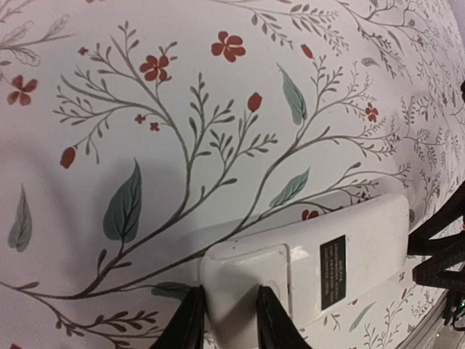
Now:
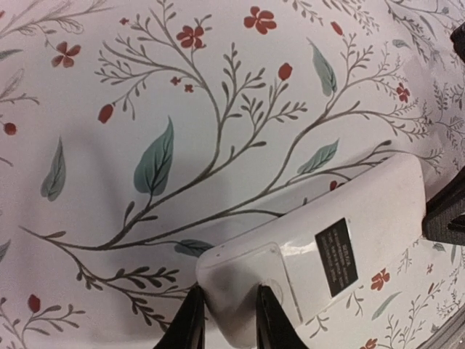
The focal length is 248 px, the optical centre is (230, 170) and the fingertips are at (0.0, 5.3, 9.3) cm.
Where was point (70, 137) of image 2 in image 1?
[32, 183]
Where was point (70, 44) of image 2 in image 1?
[26, 78]
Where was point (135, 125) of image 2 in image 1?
[100, 169]
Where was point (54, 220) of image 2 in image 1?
[25, 271]
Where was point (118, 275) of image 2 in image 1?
[97, 321]
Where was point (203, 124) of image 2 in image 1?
[171, 165]
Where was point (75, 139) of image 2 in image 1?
[38, 186]
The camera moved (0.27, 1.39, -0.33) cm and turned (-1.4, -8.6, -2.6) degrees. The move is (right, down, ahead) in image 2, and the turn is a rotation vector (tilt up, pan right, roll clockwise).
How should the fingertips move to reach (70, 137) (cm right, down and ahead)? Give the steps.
Match in image 1: (32, 183)
Lens distortion: too large to triangulate
Depth by eye ≈ 8.8 cm
Right of the camera ≈ -6.7 cm
Down from the camera ≈ -1.4 cm
From the fingertips = (right, down, depth) - fingertips = (-6.7, -1.4, 8.8) - (0.0, 5.3, 9.3) = (-6.7, -6.7, -0.5) cm
Between the fingers? no
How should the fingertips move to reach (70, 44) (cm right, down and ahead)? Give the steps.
Match in image 1: (26, 78)
Lens distortion: too large to triangulate
Depth by eye ≈ 8.6 cm
Right of the camera ≈ -7.2 cm
Down from the camera ≈ -5.7 cm
From the fingertips = (right, down, depth) - fingertips = (-7.2, -5.7, 8.6) - (0.0, 5.3, 9.3) = (-7.2, -11.0, -0.7) cm
Between the fingers? no
